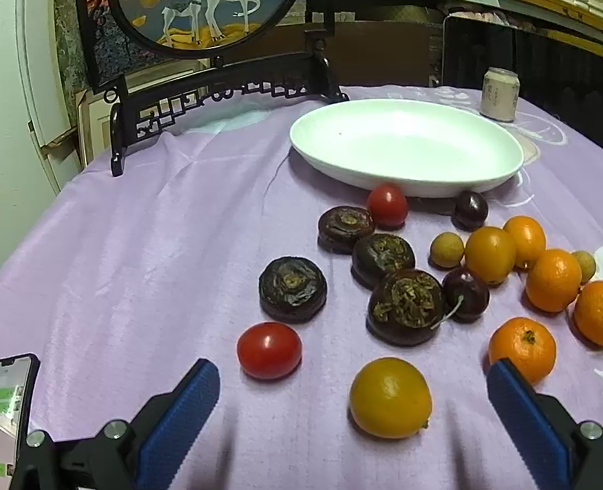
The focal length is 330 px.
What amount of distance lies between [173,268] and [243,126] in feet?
1.057

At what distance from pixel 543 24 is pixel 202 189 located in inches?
60.34

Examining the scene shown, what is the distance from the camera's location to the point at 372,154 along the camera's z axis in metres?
0.347

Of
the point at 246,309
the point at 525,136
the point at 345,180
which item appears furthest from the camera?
the point at 525,136

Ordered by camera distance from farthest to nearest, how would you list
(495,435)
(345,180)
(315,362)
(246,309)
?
(345,180)
(246,309)
(315,362)
(495,435)

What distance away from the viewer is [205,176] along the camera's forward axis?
35.4 centimetres

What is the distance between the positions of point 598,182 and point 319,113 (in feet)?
1.226

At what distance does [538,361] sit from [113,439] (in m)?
0.173

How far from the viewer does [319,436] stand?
5.30 inches

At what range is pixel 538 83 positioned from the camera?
0.927 metres

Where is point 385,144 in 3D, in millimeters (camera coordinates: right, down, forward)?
(97, -121, 369)

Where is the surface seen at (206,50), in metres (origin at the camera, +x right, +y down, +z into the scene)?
(-0.157, -0.300, 0.432)

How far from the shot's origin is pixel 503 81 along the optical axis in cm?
41.7

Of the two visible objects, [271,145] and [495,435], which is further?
[271,145]

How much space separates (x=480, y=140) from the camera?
353mm

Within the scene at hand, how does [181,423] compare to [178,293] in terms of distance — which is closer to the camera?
[181,423]

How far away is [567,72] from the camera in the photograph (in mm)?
870

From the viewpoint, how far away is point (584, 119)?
98.3 cm

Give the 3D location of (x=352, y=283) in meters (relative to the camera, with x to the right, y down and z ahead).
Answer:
(0.033, 0.025, 0.208)

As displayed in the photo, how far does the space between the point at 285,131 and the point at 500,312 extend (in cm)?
36.7

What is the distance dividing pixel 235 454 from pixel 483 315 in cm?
16.1

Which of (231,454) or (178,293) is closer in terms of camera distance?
(231,454)

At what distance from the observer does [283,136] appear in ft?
1.403
